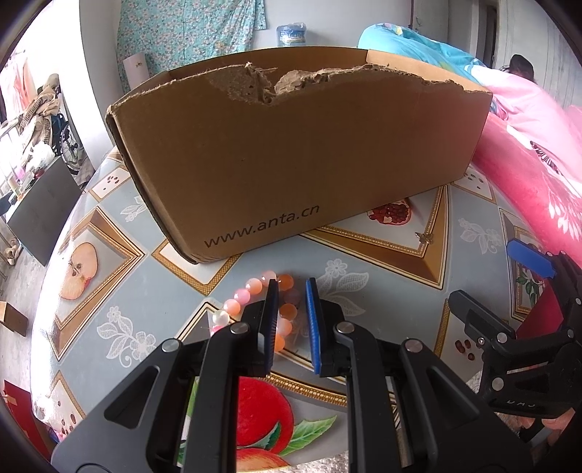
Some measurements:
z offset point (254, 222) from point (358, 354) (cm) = 7
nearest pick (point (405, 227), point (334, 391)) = point (334, 391)
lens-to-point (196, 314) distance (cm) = 12
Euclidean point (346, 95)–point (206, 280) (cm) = 14
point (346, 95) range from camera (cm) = 9
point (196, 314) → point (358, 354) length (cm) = 10
